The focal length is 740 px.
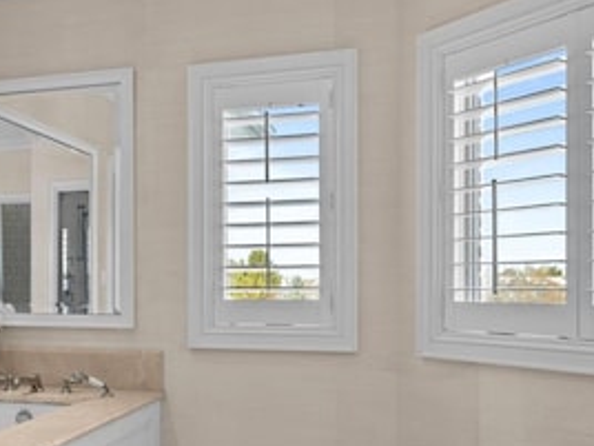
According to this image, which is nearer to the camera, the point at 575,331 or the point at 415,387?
the point at 575,331

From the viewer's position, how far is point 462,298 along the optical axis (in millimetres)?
3273

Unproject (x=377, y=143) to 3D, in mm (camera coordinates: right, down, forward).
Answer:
(343, -354, 3593)

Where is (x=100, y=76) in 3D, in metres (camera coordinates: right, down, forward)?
(-1.01, -0.75, 3.76)

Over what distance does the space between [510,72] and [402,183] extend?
26.2 inches

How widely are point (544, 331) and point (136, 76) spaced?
2203 mm

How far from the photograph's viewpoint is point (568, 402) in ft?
9.33

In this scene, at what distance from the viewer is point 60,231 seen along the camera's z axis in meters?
3.75

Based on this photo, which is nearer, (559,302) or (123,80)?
(559,302)

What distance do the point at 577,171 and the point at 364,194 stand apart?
96 centimetres

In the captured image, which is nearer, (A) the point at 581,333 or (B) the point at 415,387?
(A) the point at 581,333

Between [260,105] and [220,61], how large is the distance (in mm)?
296

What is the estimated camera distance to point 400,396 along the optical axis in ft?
11.4

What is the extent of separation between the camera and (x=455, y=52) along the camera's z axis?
3.37m

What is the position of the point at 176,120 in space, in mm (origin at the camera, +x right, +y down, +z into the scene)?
(-607, -504, 3705)

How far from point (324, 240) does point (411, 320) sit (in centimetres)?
53

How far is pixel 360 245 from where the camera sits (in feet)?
11.7

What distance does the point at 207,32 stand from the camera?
3.73 m

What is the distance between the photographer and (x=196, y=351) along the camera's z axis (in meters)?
3.62

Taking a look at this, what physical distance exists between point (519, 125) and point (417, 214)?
0.59 meters

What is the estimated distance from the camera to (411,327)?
345 cm
